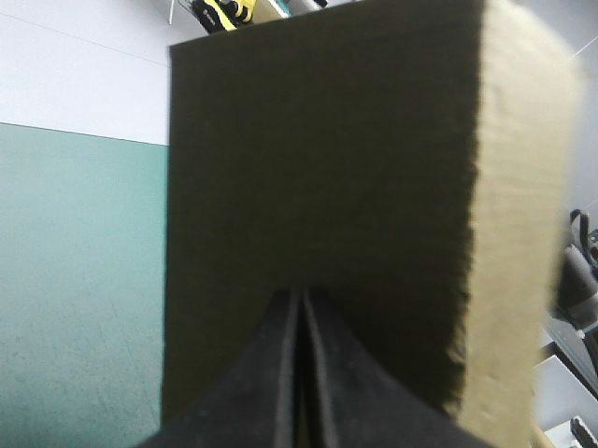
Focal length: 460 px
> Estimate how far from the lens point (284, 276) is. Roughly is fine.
about 13 cm
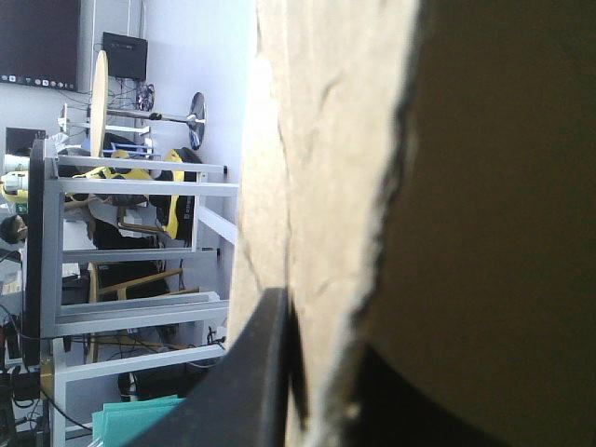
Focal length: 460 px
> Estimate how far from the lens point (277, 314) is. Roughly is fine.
about 10 cm
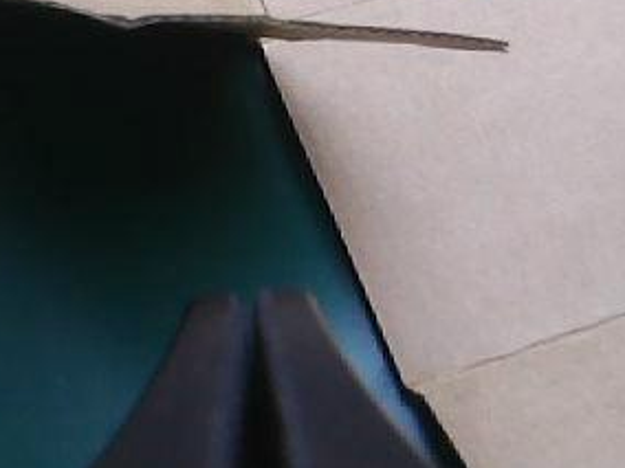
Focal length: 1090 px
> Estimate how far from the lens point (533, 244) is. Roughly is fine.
about 26 cm
